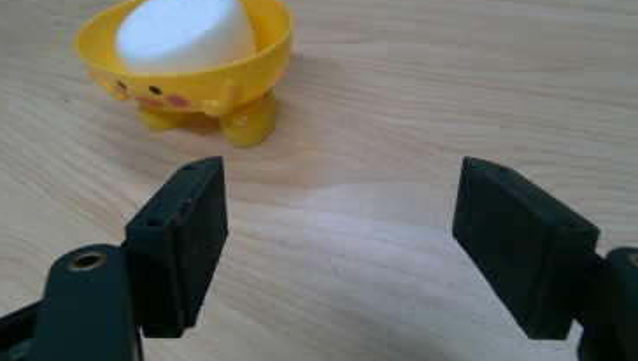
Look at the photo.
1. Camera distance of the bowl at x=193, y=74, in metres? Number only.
0.157
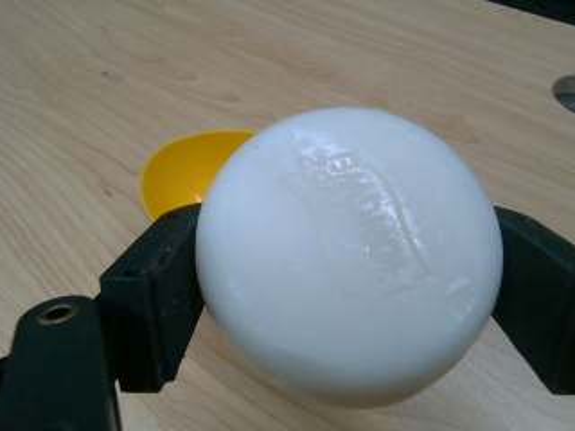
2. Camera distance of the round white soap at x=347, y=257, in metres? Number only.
0.062
